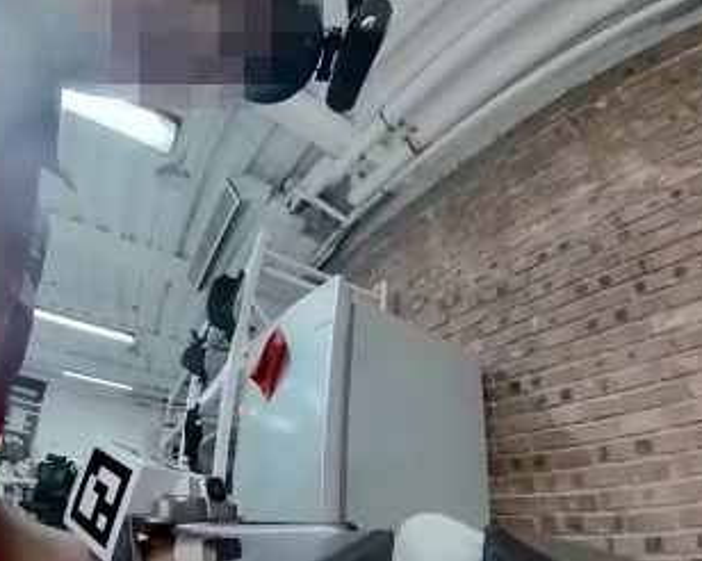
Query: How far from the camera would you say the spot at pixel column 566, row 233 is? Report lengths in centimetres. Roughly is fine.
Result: 101 cm
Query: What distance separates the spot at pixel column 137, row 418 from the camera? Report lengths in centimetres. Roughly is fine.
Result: 618 cm
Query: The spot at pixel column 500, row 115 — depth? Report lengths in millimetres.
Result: 1485 mm
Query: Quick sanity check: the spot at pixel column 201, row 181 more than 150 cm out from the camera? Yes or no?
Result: yes
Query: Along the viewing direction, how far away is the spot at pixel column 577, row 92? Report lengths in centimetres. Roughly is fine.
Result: 123 cm
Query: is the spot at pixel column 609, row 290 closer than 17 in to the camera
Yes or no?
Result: no
